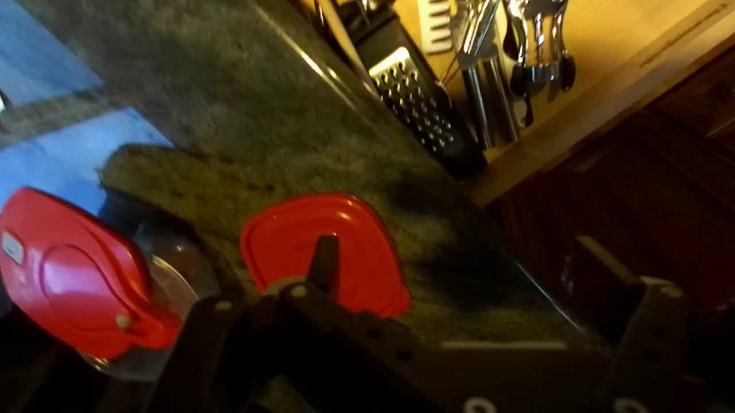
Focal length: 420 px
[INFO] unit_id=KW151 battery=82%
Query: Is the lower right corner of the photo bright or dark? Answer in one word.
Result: Dark
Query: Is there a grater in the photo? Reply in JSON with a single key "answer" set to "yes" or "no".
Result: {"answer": "yes"}
Query: Where along the depth axis is point 583,74, counting from the camera?
Result: 45.2 centimetres
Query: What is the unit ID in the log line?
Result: KW151
Query: whats closer to the camera point 536,193 or point 46,19
Result: Point 46,19
Query: What is the depth value of the larger red lid at 74,264?
Result: 36.4 centimetres
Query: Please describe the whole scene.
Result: A kitchen counter with a mottled stone-like surface holds two red lids, one of them with a clear container. Beside it is an open wooden drawer with metal utensils and other kitchen tools. Dark gripper parts reach in along the bottom edge.
Query: Compare the depth of point 601,264 and point 107,54. Which is farther?
Result: Point 107,54
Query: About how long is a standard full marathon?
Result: About 42.2 kilometres
